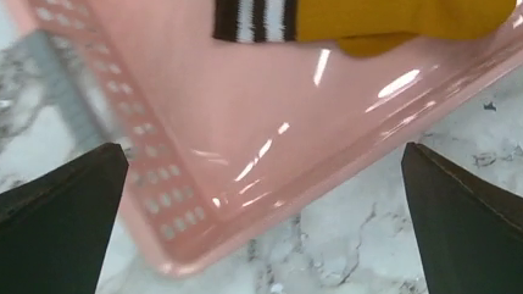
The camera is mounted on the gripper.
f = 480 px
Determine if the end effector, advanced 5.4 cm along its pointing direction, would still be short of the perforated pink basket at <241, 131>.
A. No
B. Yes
B
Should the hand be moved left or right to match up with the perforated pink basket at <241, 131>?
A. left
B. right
A
